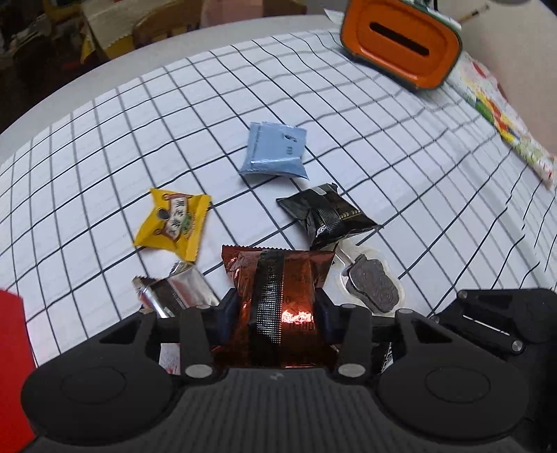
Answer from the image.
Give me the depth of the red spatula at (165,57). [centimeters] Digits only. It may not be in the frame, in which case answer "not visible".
not visible
Quick one: depth of the tablecloth at (383,146)? [centimeters] Digits only. It may not be in the frame, in which case answer "not visible".
27.6
The spot at pixel (89,371) is how far from the camera? [centimeters] Digits only.
4.9
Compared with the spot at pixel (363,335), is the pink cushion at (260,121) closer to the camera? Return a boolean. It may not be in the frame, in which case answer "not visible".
not visible
